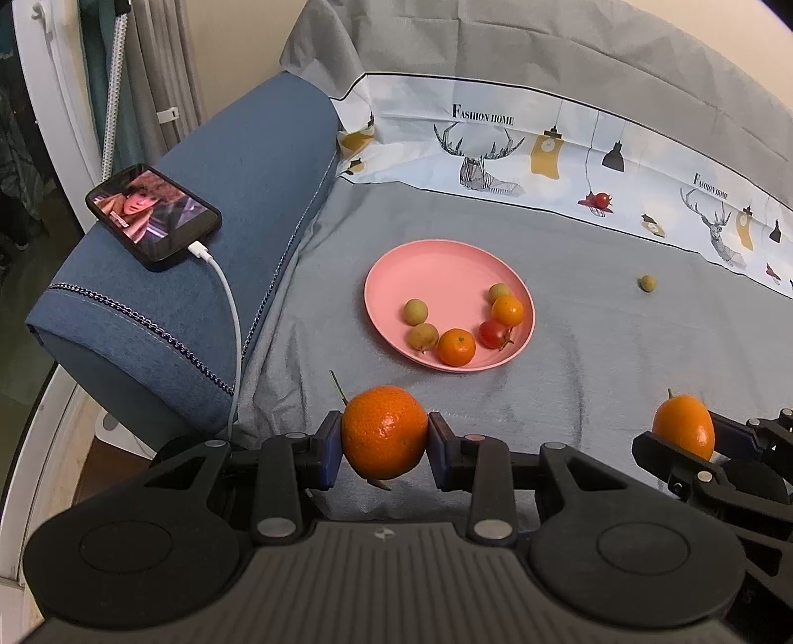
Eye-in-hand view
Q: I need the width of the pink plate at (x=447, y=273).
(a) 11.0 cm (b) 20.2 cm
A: b
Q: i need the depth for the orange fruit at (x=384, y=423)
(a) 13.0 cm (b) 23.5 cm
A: a
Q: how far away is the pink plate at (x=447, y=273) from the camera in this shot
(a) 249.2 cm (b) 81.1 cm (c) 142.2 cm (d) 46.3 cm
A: d
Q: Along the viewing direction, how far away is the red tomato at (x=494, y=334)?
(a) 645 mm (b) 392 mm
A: b
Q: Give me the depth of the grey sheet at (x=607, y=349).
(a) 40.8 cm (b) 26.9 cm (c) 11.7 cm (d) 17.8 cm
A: a
